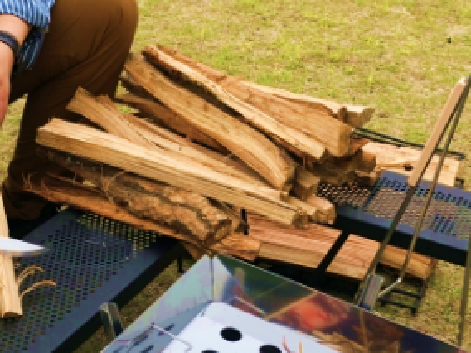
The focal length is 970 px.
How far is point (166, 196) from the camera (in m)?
1.151
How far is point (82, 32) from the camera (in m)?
1.283
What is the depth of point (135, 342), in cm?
100.5
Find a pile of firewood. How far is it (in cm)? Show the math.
Position in the image: (218, 163)
Opposite edges: (38, 133), (446, 179)
Span in pixels = √((446 − 38)² + (179 − 133)²) = 411 px
Physical span ≈ 51.2 cm
Distance = focal length × physical span / span in pixels = 970 × 51.2 / 411 = 120.8 cm
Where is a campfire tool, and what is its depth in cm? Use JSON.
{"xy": [418, 174], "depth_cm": 103.3}
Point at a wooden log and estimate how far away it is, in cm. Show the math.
Position in the image: (165, 169)
Opposite edges: (38, 130), (301, 216)
Span in pixels = √((301 − 38)² + (216 − 130)²) = 277 px
Physical span ≈ 33.5 cm
Distance = focal length × physical span / span in pixels = 970 × 33.5 / 277 = 117.3 cm
